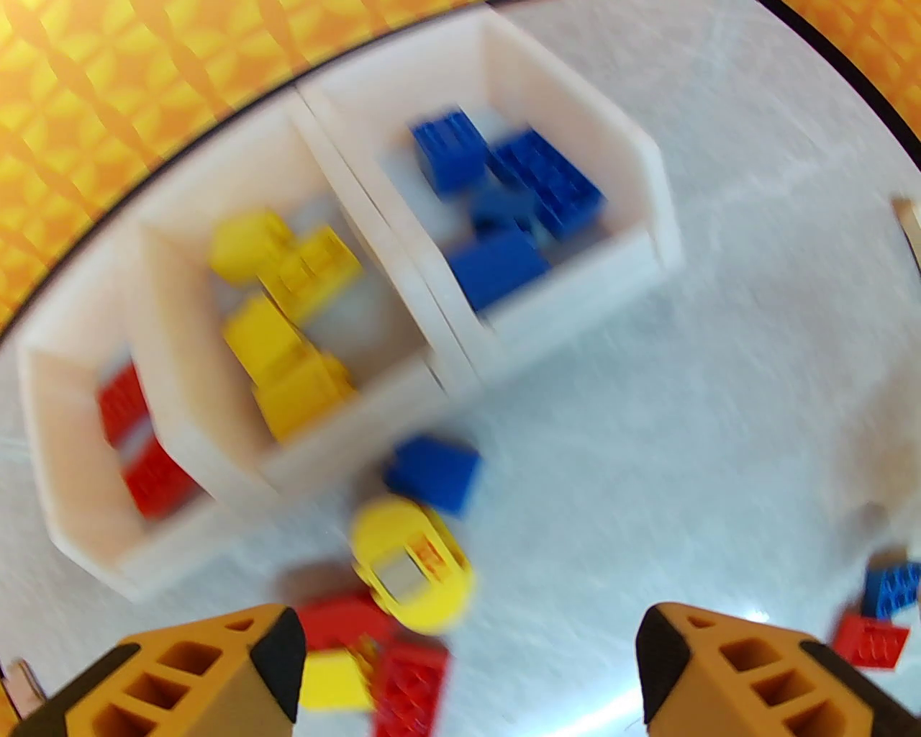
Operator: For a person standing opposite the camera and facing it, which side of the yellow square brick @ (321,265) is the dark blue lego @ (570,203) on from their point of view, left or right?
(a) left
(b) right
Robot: a
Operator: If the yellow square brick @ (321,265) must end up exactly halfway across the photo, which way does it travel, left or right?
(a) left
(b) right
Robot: b
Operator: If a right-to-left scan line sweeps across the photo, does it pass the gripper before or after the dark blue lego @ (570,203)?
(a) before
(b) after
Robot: b
